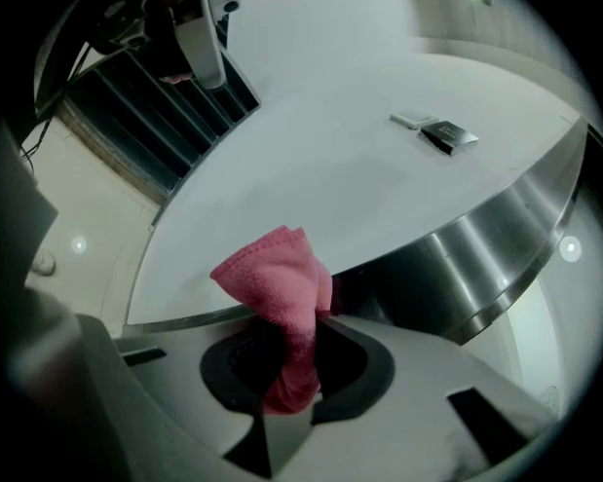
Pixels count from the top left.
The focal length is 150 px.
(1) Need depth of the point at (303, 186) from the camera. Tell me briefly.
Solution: Looks like 258 mm.
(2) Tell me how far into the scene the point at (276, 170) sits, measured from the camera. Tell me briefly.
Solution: About 325 mm.
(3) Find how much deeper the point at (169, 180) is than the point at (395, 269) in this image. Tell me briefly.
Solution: The point at (169, 180) sits 685 mm further back.
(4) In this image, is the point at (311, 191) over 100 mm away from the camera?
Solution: Yes.
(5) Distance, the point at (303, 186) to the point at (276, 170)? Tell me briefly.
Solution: Roughly 115 mm.
